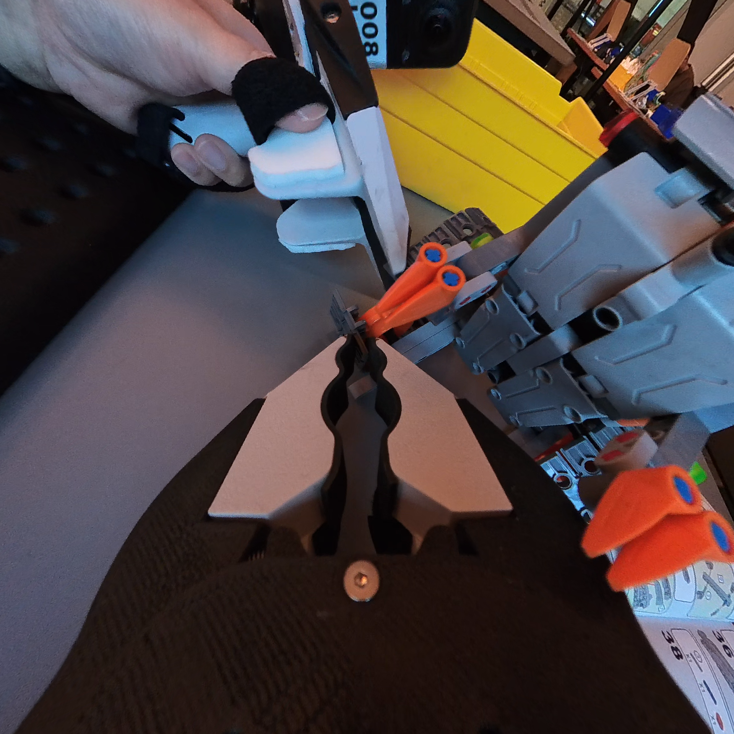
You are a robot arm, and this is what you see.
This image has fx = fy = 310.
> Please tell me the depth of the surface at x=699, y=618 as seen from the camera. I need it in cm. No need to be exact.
About 20 centimetres
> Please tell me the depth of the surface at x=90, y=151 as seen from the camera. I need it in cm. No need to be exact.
About 16 centimetres
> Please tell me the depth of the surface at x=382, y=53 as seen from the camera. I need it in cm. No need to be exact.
About 19 centimetres
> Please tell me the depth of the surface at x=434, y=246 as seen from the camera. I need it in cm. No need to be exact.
About 10 centimetres
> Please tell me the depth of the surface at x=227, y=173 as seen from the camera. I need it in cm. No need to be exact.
About 16 centimetres
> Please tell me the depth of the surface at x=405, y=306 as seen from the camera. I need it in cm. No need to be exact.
About 12 centimetres
